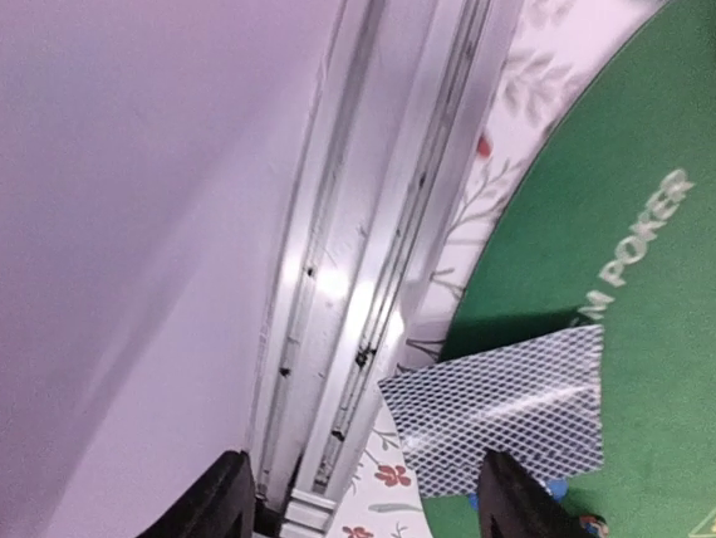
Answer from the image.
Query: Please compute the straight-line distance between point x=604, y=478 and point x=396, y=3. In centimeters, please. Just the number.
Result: 24.3
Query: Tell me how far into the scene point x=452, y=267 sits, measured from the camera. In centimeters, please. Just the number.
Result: 14.7
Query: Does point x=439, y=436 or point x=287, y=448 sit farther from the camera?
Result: point x=287, y=448
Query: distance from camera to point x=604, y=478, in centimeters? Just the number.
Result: 17.2
